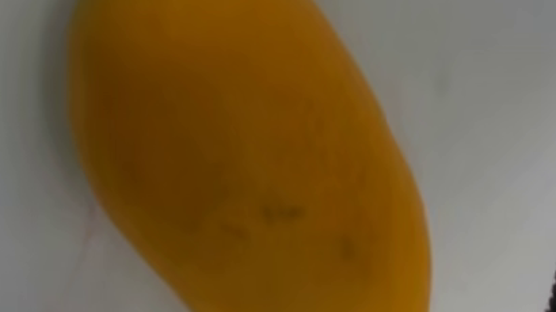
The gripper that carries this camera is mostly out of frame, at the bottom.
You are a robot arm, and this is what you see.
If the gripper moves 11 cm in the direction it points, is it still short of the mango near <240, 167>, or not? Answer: nope
